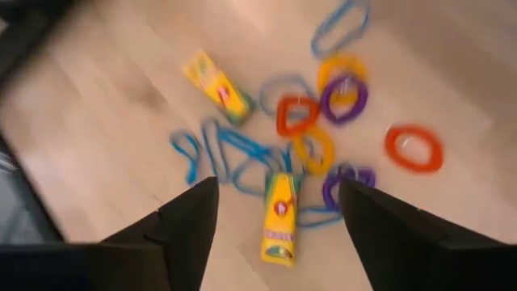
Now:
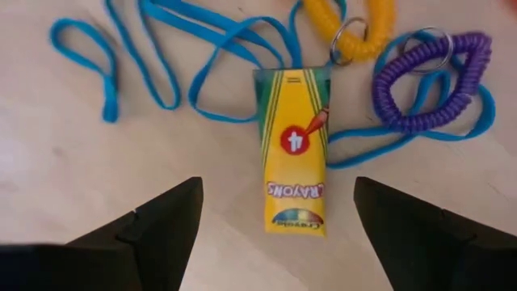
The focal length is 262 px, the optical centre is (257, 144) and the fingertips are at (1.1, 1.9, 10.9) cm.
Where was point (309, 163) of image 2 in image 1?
[287, 221]
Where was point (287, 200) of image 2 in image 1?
[274, 241]
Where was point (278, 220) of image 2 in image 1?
[268, 252]
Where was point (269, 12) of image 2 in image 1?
[278, 144]
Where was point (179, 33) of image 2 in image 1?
[233, 147]
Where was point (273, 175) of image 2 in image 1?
[268, 225]
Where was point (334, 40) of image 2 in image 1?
[305, 162]
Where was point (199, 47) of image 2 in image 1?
[241, 155]
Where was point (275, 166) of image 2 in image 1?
[270, 220]
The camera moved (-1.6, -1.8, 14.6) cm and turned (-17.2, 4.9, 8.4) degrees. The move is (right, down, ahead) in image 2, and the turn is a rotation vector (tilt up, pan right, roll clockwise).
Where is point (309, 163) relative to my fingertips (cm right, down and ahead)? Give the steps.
Same point in image 1: (287, 221)
Lens distortion: small
Without the rotation = (287, 221) rotated by (17.2, -4.9, -8.4) degrees = (268, 137)
Disparity in x = 268 - 309 = -41 px
Pixels from centre = 268 - 257 = 11 px
Depth = (focal length * move right - pixels from centre * move ahead) / disparity = (262 * (-1.6) - 11 * 14.6) / (-41) = (-419.2 - 160.6) / (-41) = -579.8 / (-41) = 14.1 cm
Right of the camera = (x - centre x) * depth / focal length = (309 - 257) * 14.1 / 262 = 2.8 cm
Down from the camera = (y - centre y) * depth / focal length = (163 - 144) * 14.1 / 262 = 1.0 cm
From the fingertips = (right, down, depth) - fingertips = (2.8, 1.0, 14.1) - (1.1, 1.9, 10.9) = (1.7, -0.9, 3.2) cm
If I closed now, would that point be between the fingertips? no
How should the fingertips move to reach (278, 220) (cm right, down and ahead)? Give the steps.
Same point in image 1: (268, 252)
Lens distortion: small
Without the rotation = (268, 252) rotated by (17.2, -4.9, -8.4) degrees = (255, 167)
Disparity in y = 167 - 220 = -53 px
Pixels from centre = 167 - 144 = 23 px
Depth = (focal length * move down - pixels from centre * move ahead) / disparity = (262 * (-1.8) - 23 * 14.6) / (-53) = (-471.6 - 335.8) / (-53) = -807.4 / (-53) = 15.2 cm
Right of the camera = (x - centre x) * depth / focal length = (278 - 257) * 15.2 / 262 = 1.2 cm
Down from the camera = (y - centre y) * depth / focal length = (220 - 144) * 15.2 / 262 = 4.4 cm
From the fingertips = (right, down, depth) - fingertips = (1.2, 4.4, 15.2) - (1.1, 1.9, 10.9) = (0.1, 2.5, 4.3) cm
If I closed now, would that point be between the fingertips? no
